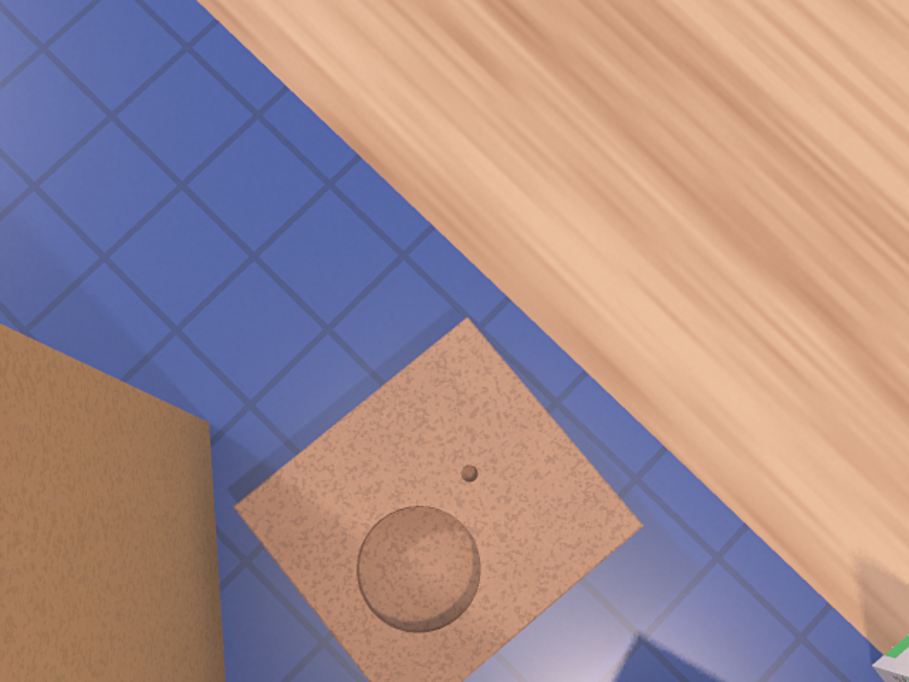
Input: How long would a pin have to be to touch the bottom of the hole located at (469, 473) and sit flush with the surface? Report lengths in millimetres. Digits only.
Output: 4
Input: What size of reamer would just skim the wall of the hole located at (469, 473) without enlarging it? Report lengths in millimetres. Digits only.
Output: 5
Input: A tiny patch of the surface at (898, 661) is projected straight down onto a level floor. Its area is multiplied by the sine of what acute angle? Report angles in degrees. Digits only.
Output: 0
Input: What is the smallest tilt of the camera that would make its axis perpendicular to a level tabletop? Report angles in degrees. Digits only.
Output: 10
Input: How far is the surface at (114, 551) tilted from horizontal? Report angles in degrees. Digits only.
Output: 90
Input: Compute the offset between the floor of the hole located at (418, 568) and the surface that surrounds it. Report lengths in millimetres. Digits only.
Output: 9
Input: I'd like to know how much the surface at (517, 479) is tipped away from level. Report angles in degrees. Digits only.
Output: 0
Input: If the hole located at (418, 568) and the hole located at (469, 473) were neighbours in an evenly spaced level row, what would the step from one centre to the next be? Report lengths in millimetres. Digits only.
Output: 28
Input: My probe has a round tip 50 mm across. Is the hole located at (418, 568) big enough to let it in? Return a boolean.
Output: False
